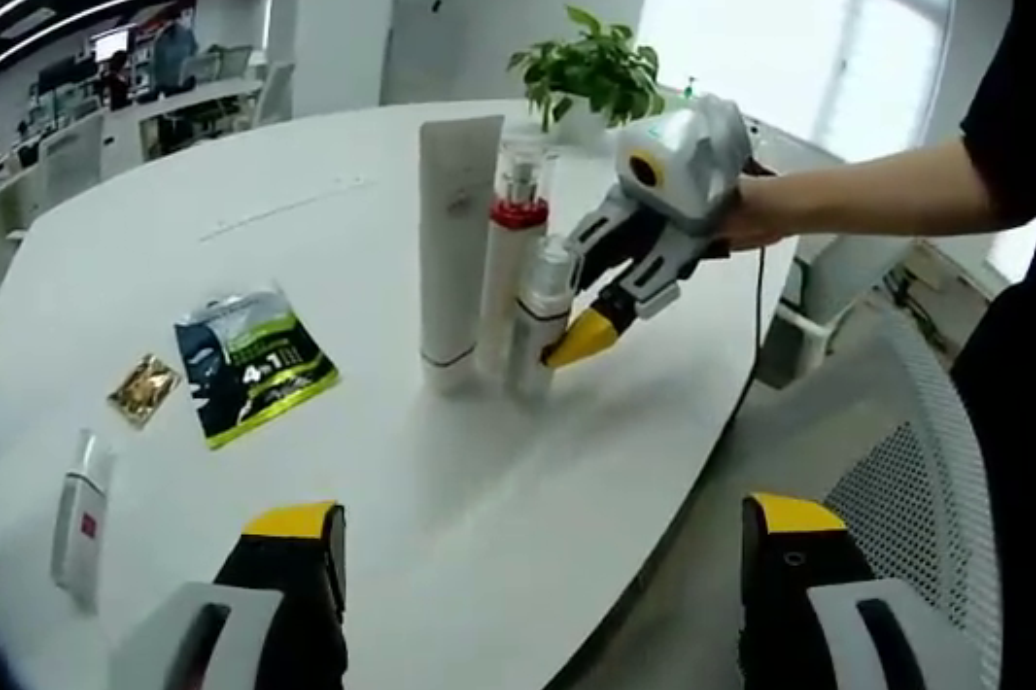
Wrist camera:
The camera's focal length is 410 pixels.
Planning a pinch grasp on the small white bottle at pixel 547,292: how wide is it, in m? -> 0.032 m
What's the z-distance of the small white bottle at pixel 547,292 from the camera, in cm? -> 24.0 cm
